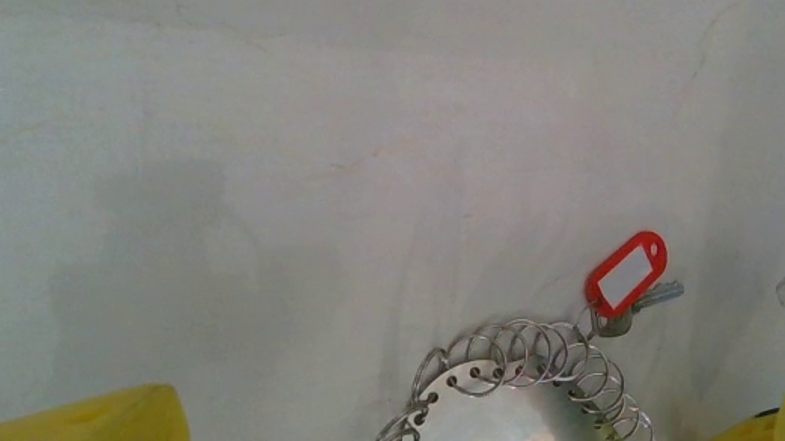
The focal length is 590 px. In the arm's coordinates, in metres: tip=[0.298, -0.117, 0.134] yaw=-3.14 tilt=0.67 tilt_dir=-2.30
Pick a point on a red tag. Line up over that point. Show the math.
Red tag: at (629, 274)
Spot straight below the gripper: (315, 311)
Error right in the image ≈ 0.133 m
Error up in the image ≈ 0.006 m
Image right, in the arm's axes = (cos(yaw), sin(yaw)) = (cos(-3.14), sin(-3.14)) = (-1.000, -0.002)
Image up, in the arm's axes = (-sin(yaw), cos(yaw)) = (0.002, -1.000)
Move = error right × image right + error up × image up = 0.133 × (-1.000, -0.002) + 0.006 × (0.002, -1.000) = (-0.133, -0.006) m
Target = tip + move = (0.298, -0.117) + (-0.133, -0.006) = (0.165, -0.123) m
Length of the move = √((-0.133)² + (-0.006)²) = 0.133 m
Lined up before the move (within 0.02 m)? 0.133 ≥ 0.02, so no
